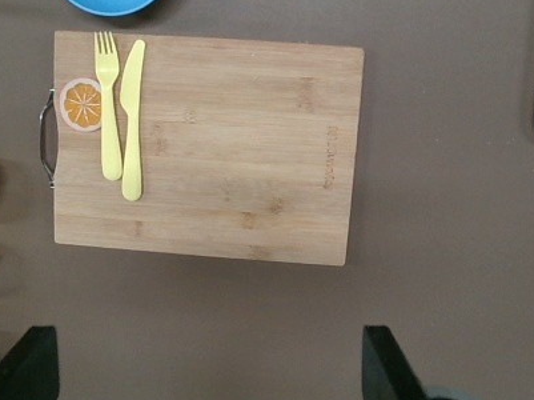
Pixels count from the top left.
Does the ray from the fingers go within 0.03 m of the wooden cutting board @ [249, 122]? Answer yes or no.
no
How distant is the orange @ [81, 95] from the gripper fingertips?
approx. 0.436 m
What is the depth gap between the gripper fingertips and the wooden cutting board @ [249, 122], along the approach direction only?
approx. 0.389 m
